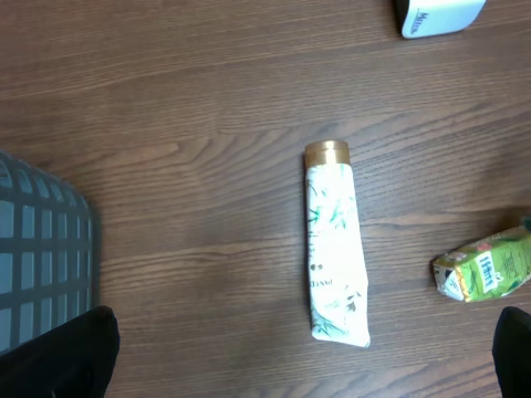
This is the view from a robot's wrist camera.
Side of the white plastic tube at (335, 253) with respect to the end effector: left or right?
right

how far ahead of the gripper tips is the white plastic tube at (335, 253) along its axis
(Unit: cm)
22.6

